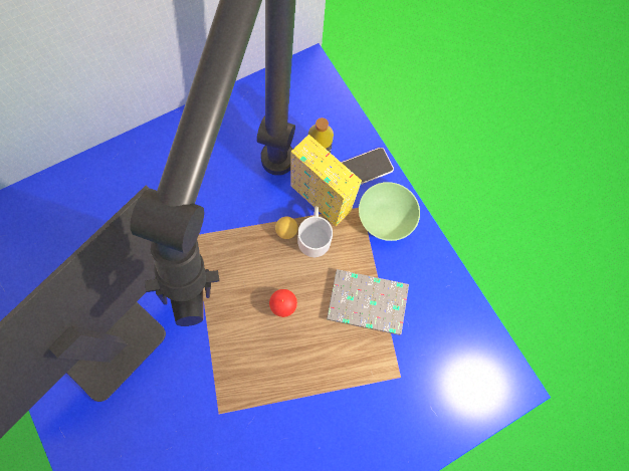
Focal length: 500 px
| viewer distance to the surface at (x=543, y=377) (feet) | 6.7 |
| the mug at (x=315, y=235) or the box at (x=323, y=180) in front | box |
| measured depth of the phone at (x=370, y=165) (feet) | 4.4 |
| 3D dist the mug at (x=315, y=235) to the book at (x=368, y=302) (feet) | 0.7 |
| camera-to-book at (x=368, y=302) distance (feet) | 4.0 |
